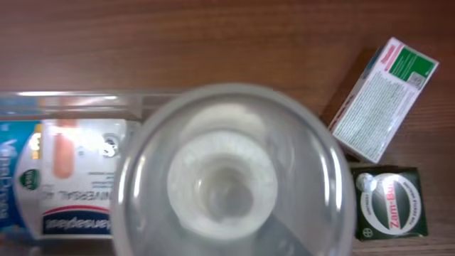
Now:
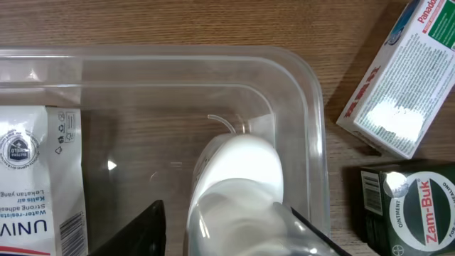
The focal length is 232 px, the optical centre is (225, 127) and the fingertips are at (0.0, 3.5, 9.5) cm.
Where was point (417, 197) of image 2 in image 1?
[383, 192]
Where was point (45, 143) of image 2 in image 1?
[123, 142]
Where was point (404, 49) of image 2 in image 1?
[370, 82]
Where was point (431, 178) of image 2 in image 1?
[393, 178]
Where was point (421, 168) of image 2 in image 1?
[386, 170]
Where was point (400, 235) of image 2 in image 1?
[369, 220]
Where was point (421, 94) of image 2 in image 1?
[384, 115]
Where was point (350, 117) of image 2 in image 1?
[331, 131]
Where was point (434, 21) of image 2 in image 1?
[393, 62]
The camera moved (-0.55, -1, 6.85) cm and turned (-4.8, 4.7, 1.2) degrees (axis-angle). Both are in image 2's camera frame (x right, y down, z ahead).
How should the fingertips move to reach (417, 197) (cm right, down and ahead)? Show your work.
Same point in image 1: (383, 192)
Lens distortion: small
With the camera's turn undone = (383, 192) rotated by (4.8, -4.7, -1.2) degrees = (355, 166)
Disparity in x = 355 - 417 = -62 px
Pixels from centre = 355 - 225 = 130 px
Depth = (focal length · move right - pixels from centre · move ahead) / disparity = (232 · (-0.55) - 130 · 6.85) / (-62) = (-127.6 - 890.5) / (-62) = -1018.1 / (-62) = 16.4 cm
Right of the camera ≈ 13.8 cm
Down from the camera ≈ 5.1 cm
From the fingertips = (right, down, depth) - fingertips = (13.8, 5.1, 16.4) - (0.0, 3.5, 9.5) = (13.8, 1.6, 6.9) cm
If I closed now, would that point be between the fingertips? no
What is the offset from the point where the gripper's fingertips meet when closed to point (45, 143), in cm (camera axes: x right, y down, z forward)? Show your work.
Same point in image 1: (123, 142)
Lens distortion: small
With the camera's turn undone = (123, 142) rotated by (4.8, -4.7, -1.2) degrees = (100, 125)
Disparity in x = 100 - 45 = 55 px
Pixels from centre = 100 - 225 = -125 px
Depth = (focal length · move right - pixels from centre · move ahead) / disparity = (232 · (-0.55) - (-125) · 6.85) / 55 = (-127.6 - (-856.25)) / 55 = 728.65 / 55 = 13.2 cm
Right of the camera ≈ -10.4 cm
Down from the camera ≈ 0.9 cm
From the fingertips = (right, down, depth) - fingertips = (-10.4, 0.9, 13.2) - (0.0, 3.5, 9.5) = (-10.4, -2.6, 3.7) cm
If I closed now, would that point be between the fingertips? no
